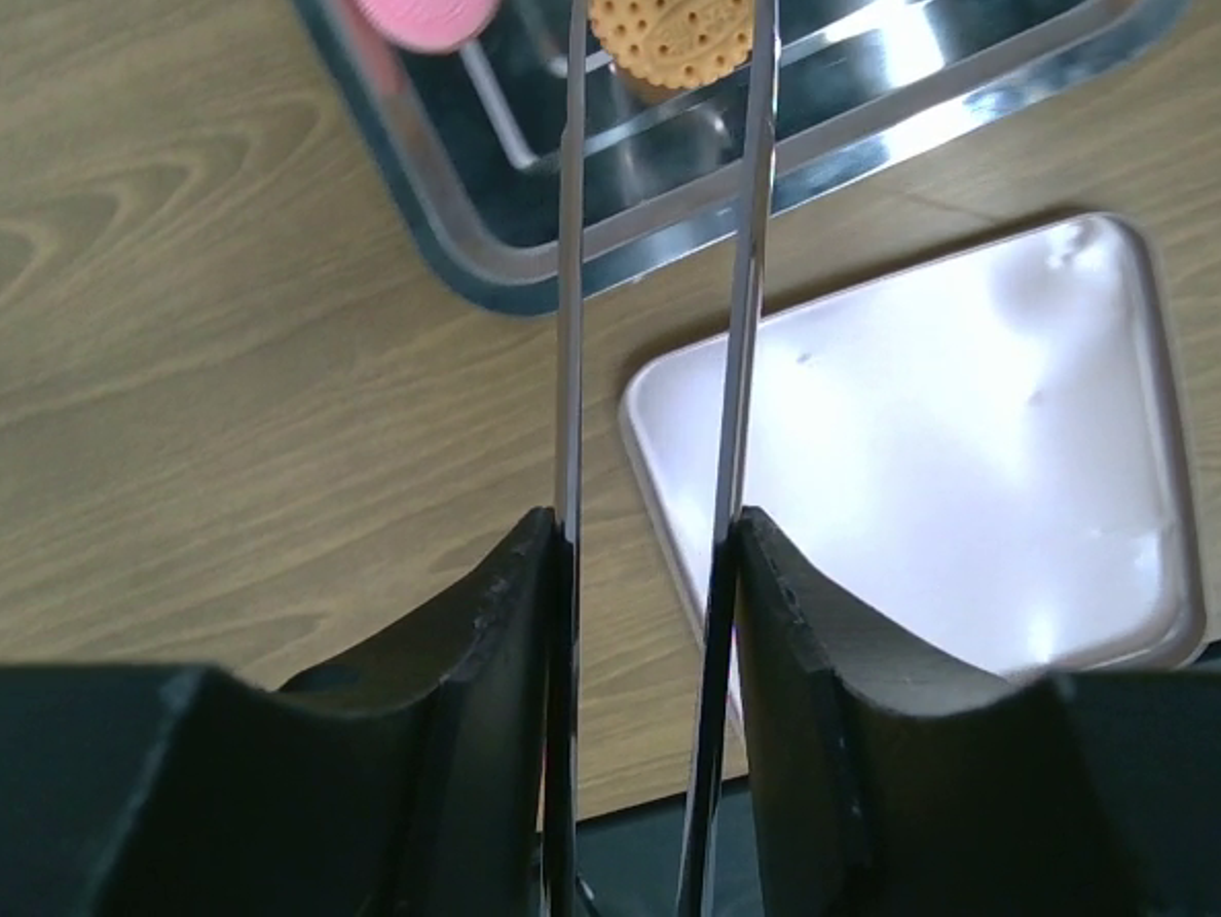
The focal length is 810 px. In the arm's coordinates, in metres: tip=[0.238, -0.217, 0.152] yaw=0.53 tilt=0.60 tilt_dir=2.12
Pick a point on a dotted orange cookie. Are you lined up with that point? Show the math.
Dotted orange cookie: at (681, 23)
Going straight down, the gripper lands at: (654, 369)
Gap right in the image ≈ 0.008 m
Gap up in the image ≈ 0.100 m
Image right, in the arm's axes = (cos(yaw), sin(yaw)) = (cos(0.53), sin(0.53)) = (0.863, 0.506)
Image up, in the arm's axes = (-sin(yaw), cos(yaw)) = (-0.506, 0.863)
Move = gap right × image right + gap up × image up = 0.008 × (0.863, 0.506) + 0.100 × (-0.506, 0.863) = (-0.044, 0.090) m
New position = tip + move = (0.238, -0.217) + (-0.044, 0.090) = (0.194, -0.127) m
Length of the move = √((-0.044)² + 0.090²) = 0.100 m
Lined up (within 0.02 m)? 0.100 ≥ 0.02, so no
